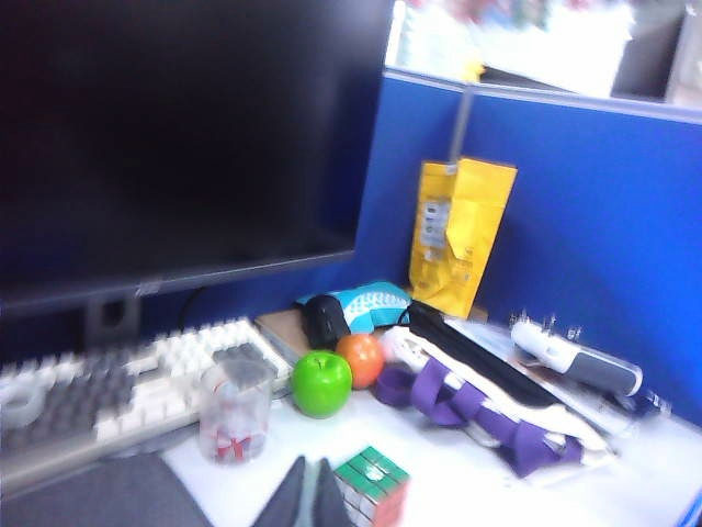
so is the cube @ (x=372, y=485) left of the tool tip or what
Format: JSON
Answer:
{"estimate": false}
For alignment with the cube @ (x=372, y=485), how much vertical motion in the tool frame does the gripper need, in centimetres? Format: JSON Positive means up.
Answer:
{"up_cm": -32.5}
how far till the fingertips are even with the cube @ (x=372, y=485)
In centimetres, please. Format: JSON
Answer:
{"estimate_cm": 24.2}
